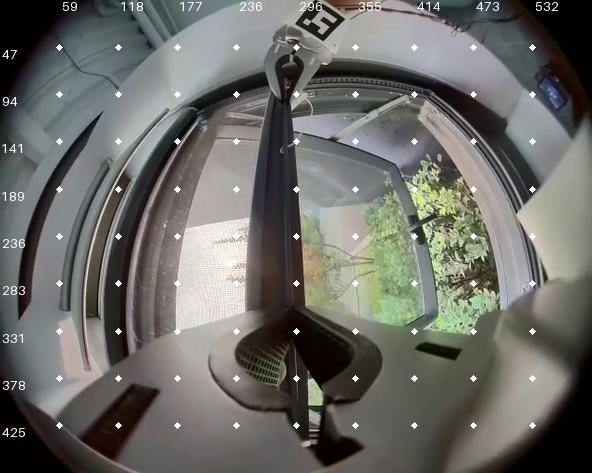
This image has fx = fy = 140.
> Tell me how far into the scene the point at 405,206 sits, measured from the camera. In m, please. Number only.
0.487
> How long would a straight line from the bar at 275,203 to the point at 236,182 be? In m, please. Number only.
0.278
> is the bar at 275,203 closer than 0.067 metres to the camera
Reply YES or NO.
NO
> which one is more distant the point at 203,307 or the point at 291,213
point at 203,307
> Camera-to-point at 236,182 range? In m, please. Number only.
0.345
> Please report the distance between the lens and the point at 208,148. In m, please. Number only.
0.348
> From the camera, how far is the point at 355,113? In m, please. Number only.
0.368
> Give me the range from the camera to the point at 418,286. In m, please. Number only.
0.398
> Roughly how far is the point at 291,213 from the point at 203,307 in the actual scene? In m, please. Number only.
0.264
